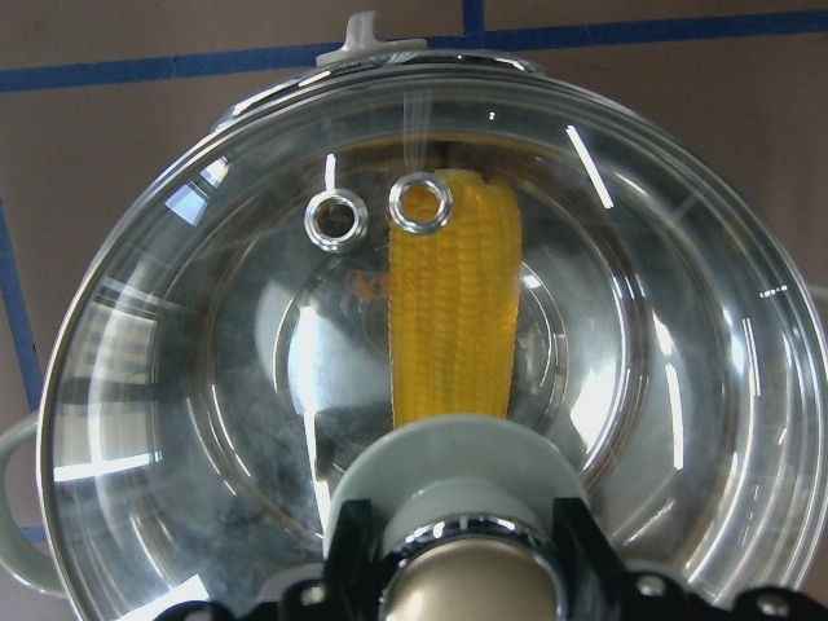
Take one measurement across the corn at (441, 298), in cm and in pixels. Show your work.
True size ≈ 4.7 cm
Edges: (388, 298), (518, 298)
Size in the image = 518 - 388 = 130 px
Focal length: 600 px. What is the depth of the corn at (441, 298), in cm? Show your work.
Depth = focal length × true size / size in the image = 600 × 4.7 / 130 = 21.7 cm
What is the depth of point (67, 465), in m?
0.176
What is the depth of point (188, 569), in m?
0.205
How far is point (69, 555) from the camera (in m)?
0.178
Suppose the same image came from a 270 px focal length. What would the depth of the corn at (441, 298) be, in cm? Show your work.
Depth = focal length × true size / size in the image = 270 × 4.7 / 130 = 9.8 cm
